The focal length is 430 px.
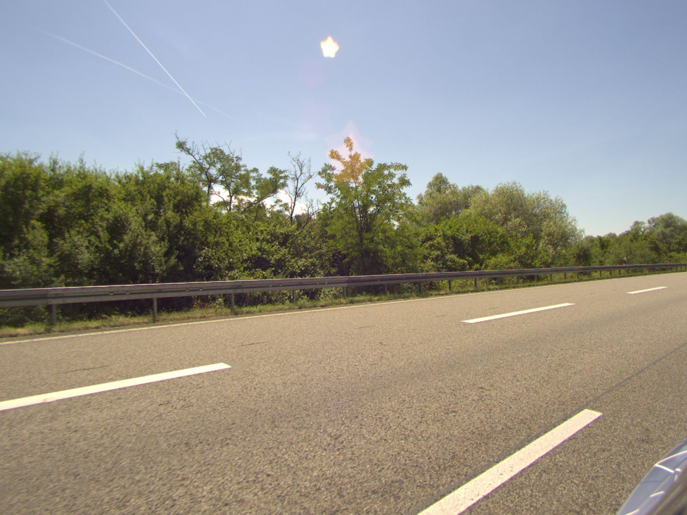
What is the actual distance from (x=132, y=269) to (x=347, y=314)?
592 centimetres

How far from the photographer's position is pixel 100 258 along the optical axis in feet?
35.2

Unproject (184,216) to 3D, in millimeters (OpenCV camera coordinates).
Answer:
(-4669, -1164, 12390)

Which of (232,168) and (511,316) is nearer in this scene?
(511,316)

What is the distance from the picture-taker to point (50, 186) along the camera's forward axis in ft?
39.4

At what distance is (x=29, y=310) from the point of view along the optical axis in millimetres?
9635

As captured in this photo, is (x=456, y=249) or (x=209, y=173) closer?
(x=209, y=173)

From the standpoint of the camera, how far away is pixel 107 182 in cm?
1377

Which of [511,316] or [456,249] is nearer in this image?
[511,316]

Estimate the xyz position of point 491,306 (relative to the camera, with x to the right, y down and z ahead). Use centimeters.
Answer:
(416, 132, 1229)

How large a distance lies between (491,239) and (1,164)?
2369 cm

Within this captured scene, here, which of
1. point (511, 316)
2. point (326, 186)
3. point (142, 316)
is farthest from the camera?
point (326, 186)

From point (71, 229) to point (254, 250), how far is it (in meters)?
5.71

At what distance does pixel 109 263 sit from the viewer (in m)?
10.9

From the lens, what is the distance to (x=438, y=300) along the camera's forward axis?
13971mm

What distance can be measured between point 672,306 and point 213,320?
12651 millimetres

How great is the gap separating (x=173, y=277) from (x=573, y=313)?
10.5 meters

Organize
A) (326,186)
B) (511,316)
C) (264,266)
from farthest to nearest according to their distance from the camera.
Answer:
(326,186)
(264,266)
(511,316)

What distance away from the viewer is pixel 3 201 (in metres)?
10.0

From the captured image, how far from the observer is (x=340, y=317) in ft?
32.7

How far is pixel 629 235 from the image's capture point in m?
48.6

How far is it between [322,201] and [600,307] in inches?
474

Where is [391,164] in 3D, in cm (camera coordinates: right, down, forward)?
(191, -361, 1736)
